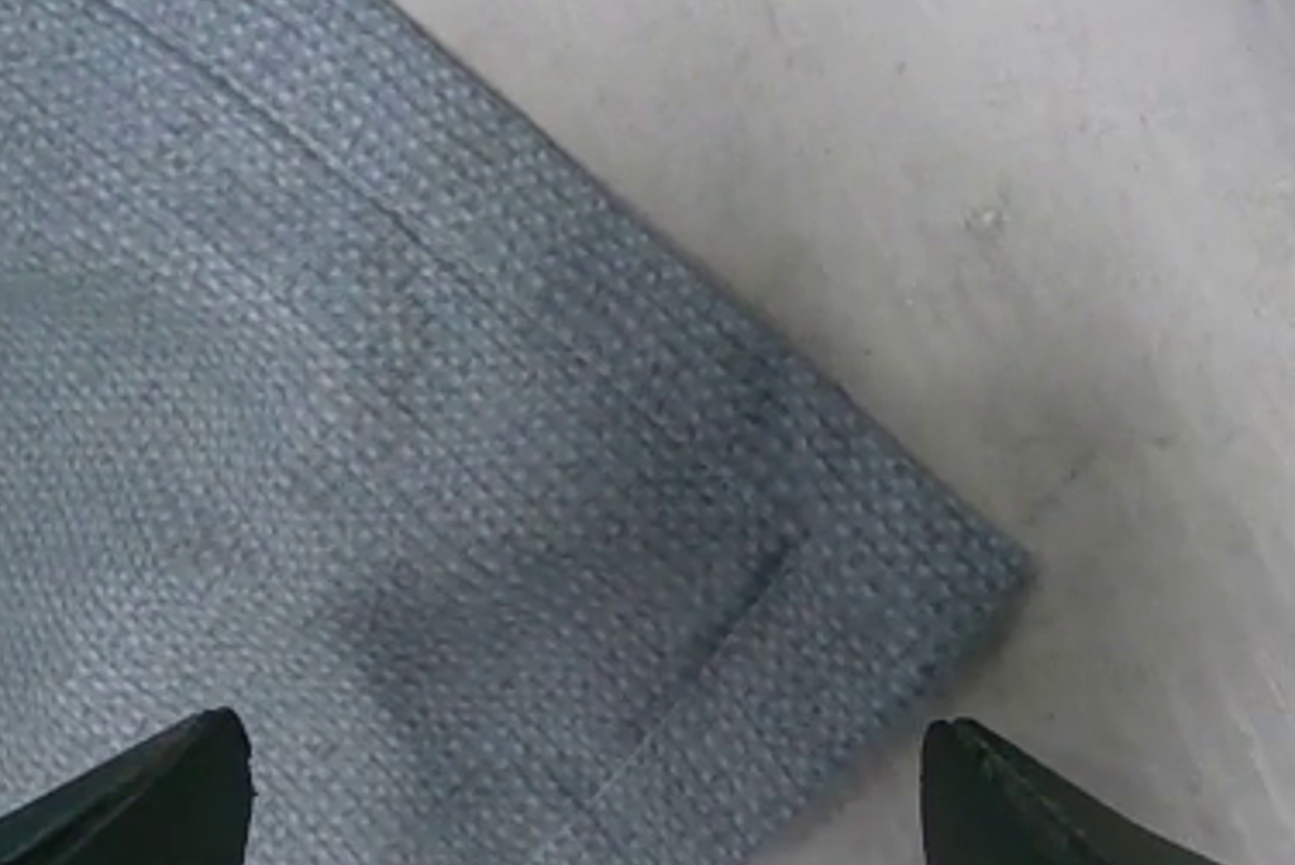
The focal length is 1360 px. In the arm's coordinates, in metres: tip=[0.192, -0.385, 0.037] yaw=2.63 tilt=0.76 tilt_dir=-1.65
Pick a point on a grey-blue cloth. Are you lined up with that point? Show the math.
Grey-blue cloth: at (87, 336)
Where the gripper would land if it went straight down: (641, 711)
Offset right in the image ≈ -0.076 m
Offset up in the image ≈ 0.043 m
Image right, in the arm's axes = (cos(yaw), sin(yaw)) = (cos(2.63), sin(2.63)) = (-0.872, 0.490)
Image up, in the arm's axes = (-sin(yaw), cos(yaw)) = (-0.490, -0.872)
Move = offset right × image right + offset up × image up = -0.076 × (-0.872, 0.490) + 0.043 × (-0.490, -0.872) = (0.045, -0.075) m
New position = tip + move = (0.192, -0.385) + (0.045, -0.075) = (0.237, -0.460) m
Distance to move = √(0.045² + (-0.075)²) = 0.087 m
Lined up (within 0.02 m)? 0.087 ≥ 0.02, so no
